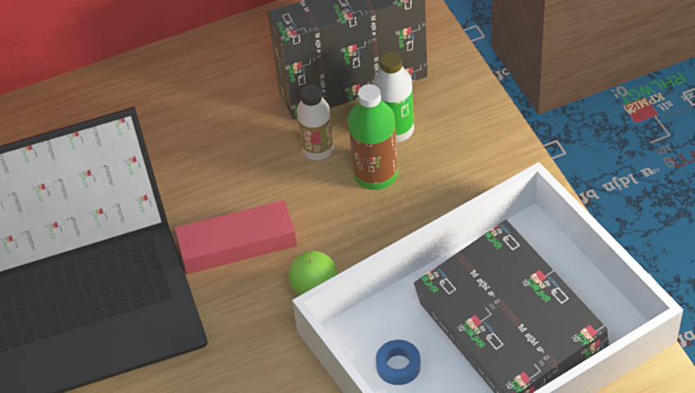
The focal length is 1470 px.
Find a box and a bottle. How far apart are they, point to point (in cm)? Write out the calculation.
Box: pixel (343, 45), depth ≈ 213.2 cm
Bottle: pixel (315, 124), depth ≈ 209.9 cm
Gap in the image plane ≈ 12.2 cm
Depth gap = 213.2 - 209.9 = 3.3 cm
Total distance = sqrt(gap in the image plane^2 + depth gap^2) = sqrt(12.2^2 + 3.3^2) = 12.6 cm
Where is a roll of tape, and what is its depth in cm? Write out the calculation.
Position in the image: (400, 373)
Edge pixels: (375, 362), (420, 362)
Size in the image = 420 - 375 = 45 px
True size ≈ 5.7 cm
Distance from the camera = focal length * true size / size in the image = 1470 * 5.7 / 45 = 186.2 cm
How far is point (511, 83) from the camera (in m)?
3.372
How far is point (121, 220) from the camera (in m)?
2.062
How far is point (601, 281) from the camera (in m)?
1.993
